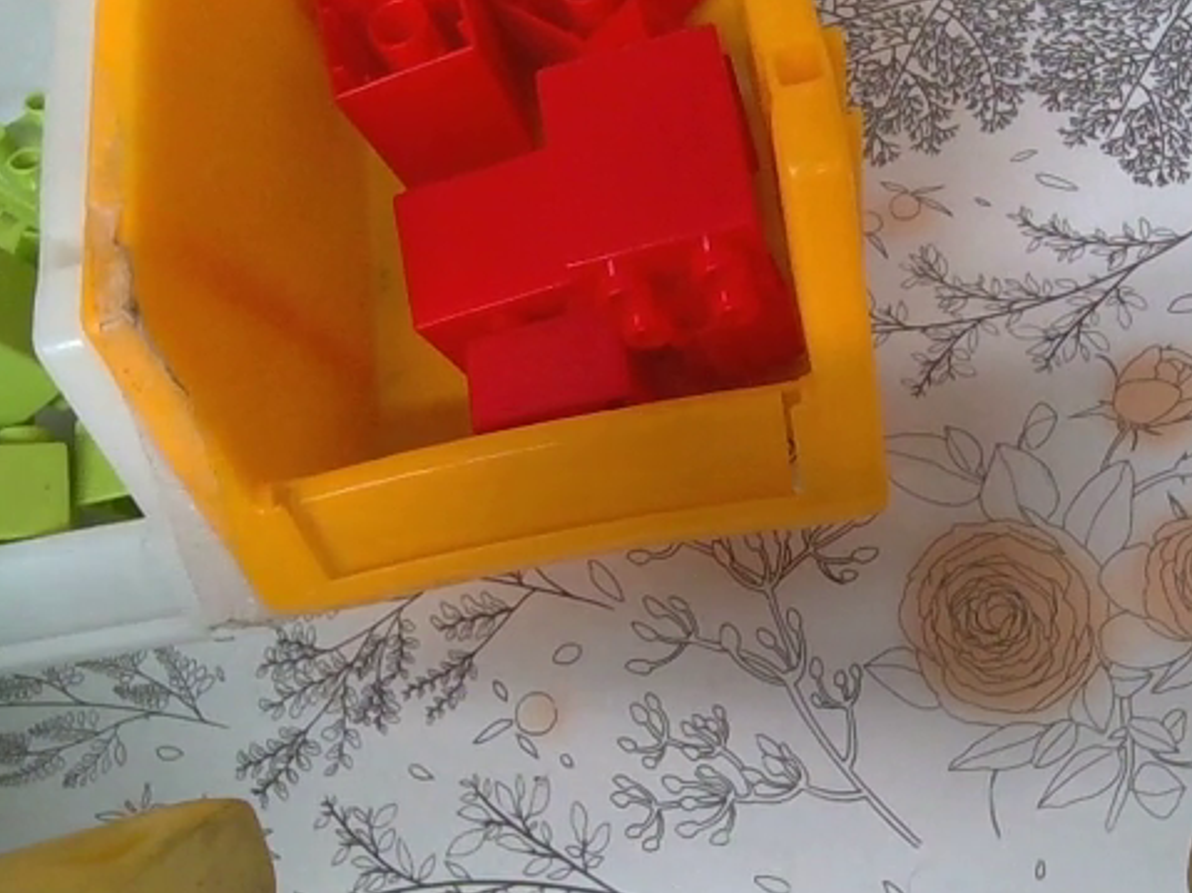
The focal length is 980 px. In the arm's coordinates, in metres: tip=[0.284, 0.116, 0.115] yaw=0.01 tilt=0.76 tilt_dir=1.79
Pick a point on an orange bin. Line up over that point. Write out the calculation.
Orange bin: at (245, 307)
Spot straight below the gripper: (828, 806)
Gap right in the image ≈ -0.098 m
Gap up in the image ≈ 0.090 m
Image right, in the arm's axes = (cos(yaw), sin(yaw)) = (cos(0.01), sin(0.01)) = (1.000, 0.010)
Image up, in the arm's axes = (-sin(yaw), cos(yaw)) = (-0.010, 1.000)
Move = gap right × image right + gap up × image up = -0.098 × (1.000, 0.010) + 0.090 × (-0.010, 1.000) = (-0.099, 0.089) m
New position = tip + move = (0.284, 0.116) + (-0.099, 0.089) = (0.185, 0.205) m
Distance to move = √((-0.099)² + 0.089²) = 0.133 m
Lined up before the move (within 0.02 m)? 0.133 ≥ 0.02, so no
